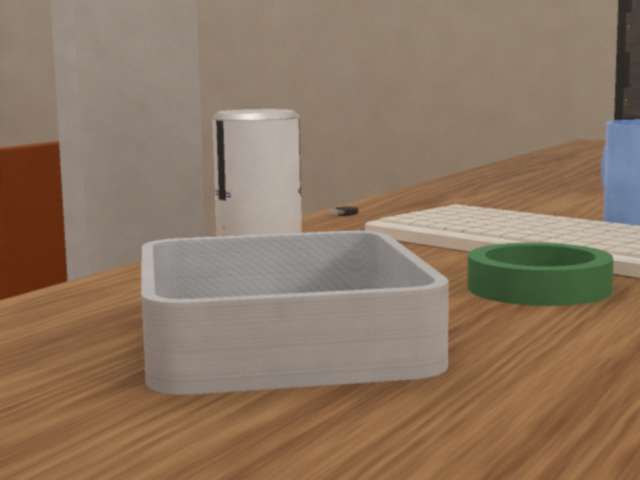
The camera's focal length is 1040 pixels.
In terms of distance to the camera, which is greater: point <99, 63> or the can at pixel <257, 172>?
It's point <99, 63>.
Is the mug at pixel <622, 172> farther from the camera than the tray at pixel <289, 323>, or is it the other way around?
It's the mug.
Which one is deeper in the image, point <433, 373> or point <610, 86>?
My answer is point <610, 86>.
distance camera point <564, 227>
It's about 88.1 cm away.
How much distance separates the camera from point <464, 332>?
It's 62.2 cm away.
